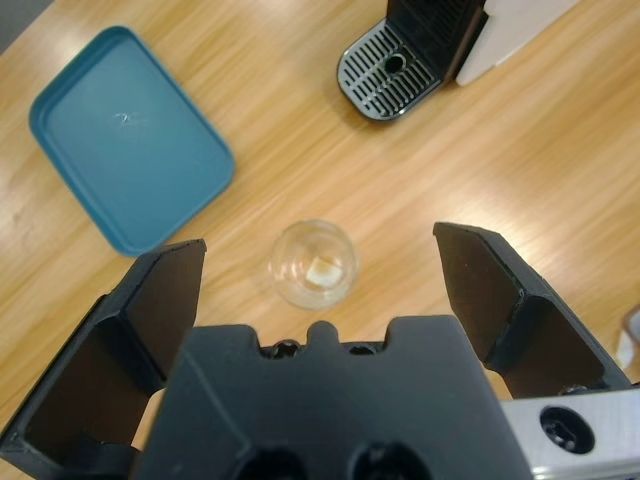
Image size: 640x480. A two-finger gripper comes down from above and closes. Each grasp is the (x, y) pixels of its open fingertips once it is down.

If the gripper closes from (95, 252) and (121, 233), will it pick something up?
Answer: No

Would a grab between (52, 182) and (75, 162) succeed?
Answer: Yes

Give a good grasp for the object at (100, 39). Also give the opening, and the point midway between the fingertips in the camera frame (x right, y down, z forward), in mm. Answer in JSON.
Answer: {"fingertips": [[172, 100], [191, 83]], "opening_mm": 27, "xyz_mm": [-158, -182, 323]}

